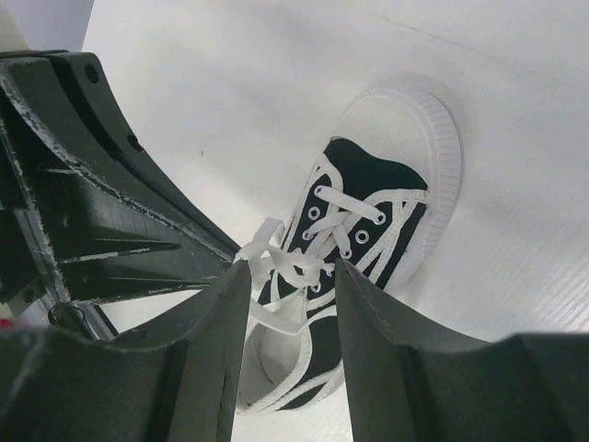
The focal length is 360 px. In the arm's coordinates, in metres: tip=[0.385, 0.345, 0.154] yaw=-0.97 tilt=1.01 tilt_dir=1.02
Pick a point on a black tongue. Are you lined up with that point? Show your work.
Black tongue: at (366, 174)
Spot straight below the gripper: (371, 253)
Offset right in the picture ≈ -0.004 m
Offset up in the picture ≈ 0.050 m
Picture right, in the arm's axes = (cos(yaw), sin(yaw)) = (cos(-0.97), sin(-0.97)) = (0.565, -0.825)
Picture up, in the arm's axes = (-sin(yaw), cos(yaw)) = (0.825, 0.565)
Move = offset right × picture right + offset up × picture up = -0.004 × (0.565, -0.825) + 0.050 × (0.825, 0.565) = (0.039, 0.032) m
Target = tip + move = (0.385, 0.345) + (0.039, 0.032) = (0.424, 0.377) m
Length of the move = √(0.039² + 0.032²) = 0.050 m
Lined up (within 0.02 m)? 0.050 ≥ 0.02, so no
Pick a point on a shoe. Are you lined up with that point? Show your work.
Shoe: at (375, 206)
Spot straight below the gripper: (371, 253)
Offset right in the picture ≈ 0.002 m
Offset up in the picture ≈ 0.029 m
Picture right, in the arm's axes = (cos(yaw), sin(yaw)) = (cos(-0.97), sin(-0.97)) = (0.565, -0.825)
Picture up, in the arm's axes = (-sin(yaw), cos(yaw)) = (0.825, 0.565)
Move = offset right × picture right + offset up × picture up = 0.002 × (0.565, -0.825) + 0.029 × (0.825, 0.565) = (0.025, 0.015) m
Target = tip + move = (0.385, 0.345) + (0.025, 0.015) = (0.410, 0.360) m
Length of the move = √(0.025² + 0.015²) = 0.029 m
Lined up (within 0.02 m)? 0.029 ≥ 0.02, so no
